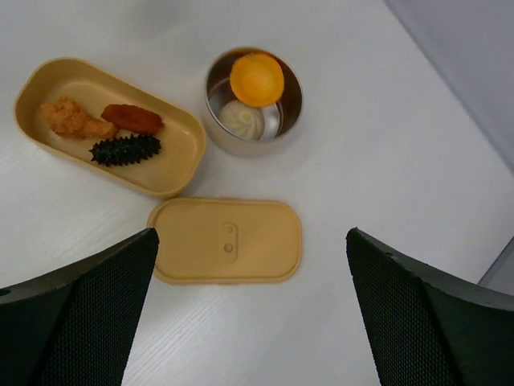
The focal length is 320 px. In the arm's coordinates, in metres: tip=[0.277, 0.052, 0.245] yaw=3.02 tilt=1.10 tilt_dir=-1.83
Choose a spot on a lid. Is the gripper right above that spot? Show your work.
Lid: at (217, 240)
Going straight down, the gripper lands at: (196, 251)
Gap right in the picture ≈ 0.023 m
Gap up in the picture ≈ 0.013 m
Picture right, in the arm's axes = (cos(yaw), sin(yaw)) = (cos(3.02), sin(3.02)) = (-0.993, 0.121)
Picture up, in the arm's axes = (-sin(yaw), cos(yaw)) = (-0.121, -0.993)
Move = gap right * picture right + gap up * picture up = 0.023 * (-0.993, 0.121) + 0.013 * (-0.121, -0.993) = (-0.024, -0.010) m
Target = tip + move = (0.277, 0.052) + (-0.024, -0.010) = (0.253, 0.042) m
Distance to move = sqrt((-0.024)^2 + (-0.010)^2) = 0.026 m
Lined up (within 0.02 m)? 0.026 >= 0.02, so no
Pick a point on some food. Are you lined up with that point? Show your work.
Food: at (68, 120)
Going straight down, the gripper lands at: (196, 251)
Gap right in the picture ≈ -0.141 m
Gap up in the picture ≈ 0.129 m
Picture right, in the arm's axes = (cos(yaw), sin(yaw)) = (cos(3.02), sin(3.02)) = (-0.993, 0.121)
Picture up, in the arm's axes = (-sin(yaw), cos(yaw)) = (-0.121, -0.993)
Move = gap right * picture right + gap up * picture up = -0.141 * (-0.993, 0.121) + 0.129 * (-0.121, -0.993) = (0.124, -0.145) m
Target = tip + move = (0.277, 0.052) + (0.124, -0.145) = (0.401, -0.093) m
Distance to move = sqrt(0.124^2 + (-0.145)^2) = 0.191 m
Lined up (within 0.02 m)? 0.191 >= 0.02, so no
